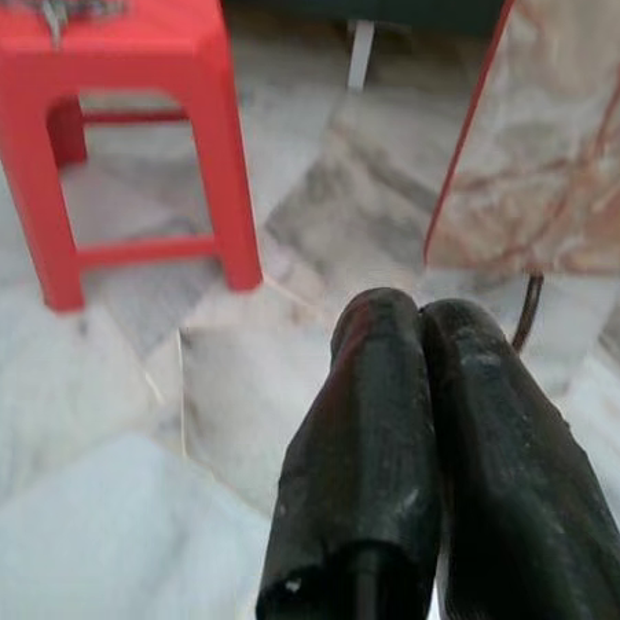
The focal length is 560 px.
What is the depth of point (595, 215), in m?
0.667
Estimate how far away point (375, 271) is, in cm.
101.3
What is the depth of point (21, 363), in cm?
81.4
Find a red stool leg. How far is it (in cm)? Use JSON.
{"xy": [18, 124], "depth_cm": 61.7}
